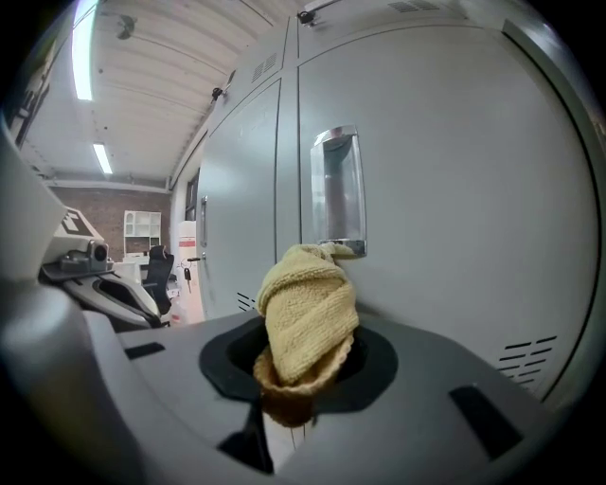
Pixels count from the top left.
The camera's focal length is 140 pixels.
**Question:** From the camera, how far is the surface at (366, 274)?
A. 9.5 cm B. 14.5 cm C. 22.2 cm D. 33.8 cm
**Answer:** A.

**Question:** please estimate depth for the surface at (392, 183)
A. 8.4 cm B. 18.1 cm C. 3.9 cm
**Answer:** A.

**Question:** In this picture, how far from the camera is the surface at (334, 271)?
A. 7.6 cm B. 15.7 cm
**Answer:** A.

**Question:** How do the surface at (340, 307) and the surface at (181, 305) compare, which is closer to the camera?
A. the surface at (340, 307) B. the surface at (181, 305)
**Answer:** A.

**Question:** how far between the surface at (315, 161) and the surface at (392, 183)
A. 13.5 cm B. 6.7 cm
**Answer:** B.

